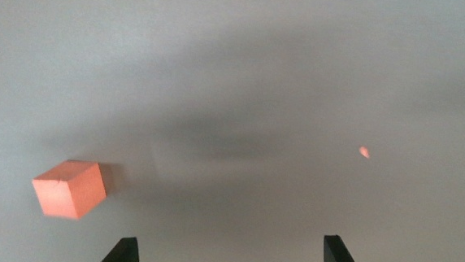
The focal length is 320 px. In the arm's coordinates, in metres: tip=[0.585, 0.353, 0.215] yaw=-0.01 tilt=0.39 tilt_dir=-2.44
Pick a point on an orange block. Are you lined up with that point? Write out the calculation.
Orange block: pixel (70, 187)
Going straight down, the gripper lands at: (297, 112)
Offset right in the image ≈ -0.293 m
Offset up in the image ≈ -0.113 m
Image right, in the arm's axes = (cos(yaw), sin(yaw)) = (cos(-0.01), sin(-0.01)) = (1.000, -0.010)
Image up, in the arm's axes = (-sin(yaw), cos(yaw)) = (0.010, 1.000)
Move = offset right × image right + offset up × image up = -0.293 × (1.000, -0.010) + (-0.113) × (0.010, 1.000) = (-0.294, -0.110) m
Goal = tip + move = (0.585, 0.353) + (-0.294, -0.110) = (0.291, 0.243) m
Length of the move = √((-0.294)² + (-0.110)²) = 0.314 m
Lined up (within 0.02 m)? 0.314 ≥ 0.02, so no
